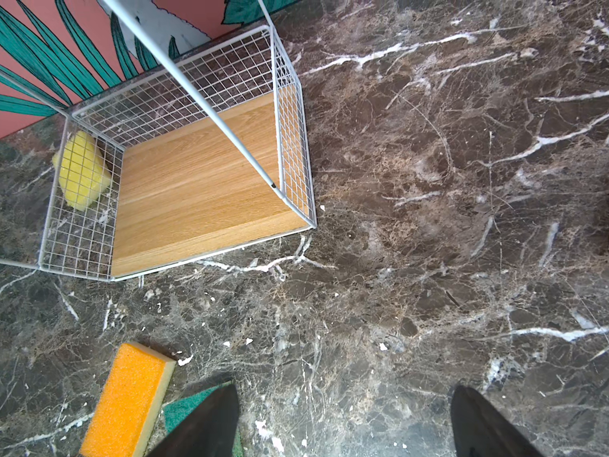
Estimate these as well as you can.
> In the gripper's own frame, what is the left/right and up/down move toward the bottom board near (194, 179)?
20.4 cm left, 0.1 cm up
> How far must the end effector move forward until its tips are level with the bottom board near (194, 179)?
30.2 cm
